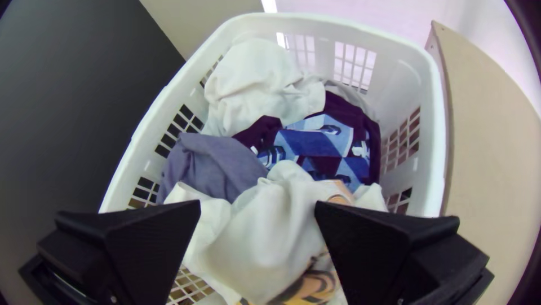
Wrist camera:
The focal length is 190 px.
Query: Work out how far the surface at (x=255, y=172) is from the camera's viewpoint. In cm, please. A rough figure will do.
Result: approximately 23 cm
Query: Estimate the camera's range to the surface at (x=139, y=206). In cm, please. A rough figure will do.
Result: approximately 29 cm
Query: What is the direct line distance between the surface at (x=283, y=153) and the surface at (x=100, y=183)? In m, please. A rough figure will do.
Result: approximately 0.89 m
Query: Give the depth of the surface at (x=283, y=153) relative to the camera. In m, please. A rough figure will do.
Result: approximately 0.24 m
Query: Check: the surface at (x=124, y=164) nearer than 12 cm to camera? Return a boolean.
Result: false
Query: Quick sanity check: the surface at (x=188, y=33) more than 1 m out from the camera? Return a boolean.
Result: false
